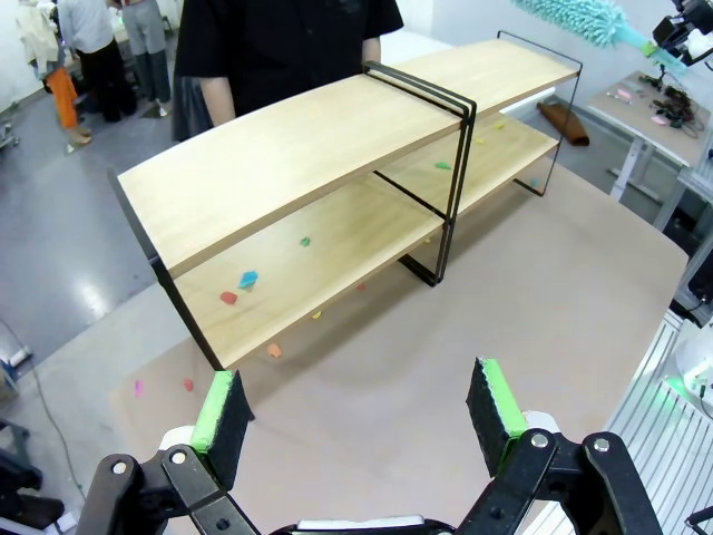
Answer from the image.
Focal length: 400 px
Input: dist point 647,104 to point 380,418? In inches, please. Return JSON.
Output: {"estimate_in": 84.4}
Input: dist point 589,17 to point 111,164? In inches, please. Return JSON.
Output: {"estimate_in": 113.9}
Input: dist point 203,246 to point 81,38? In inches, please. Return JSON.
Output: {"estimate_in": 107.7}
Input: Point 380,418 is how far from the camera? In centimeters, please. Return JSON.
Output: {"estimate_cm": 58.0}
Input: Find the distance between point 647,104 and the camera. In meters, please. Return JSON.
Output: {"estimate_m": 1.612}
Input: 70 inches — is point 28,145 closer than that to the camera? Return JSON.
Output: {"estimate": false}
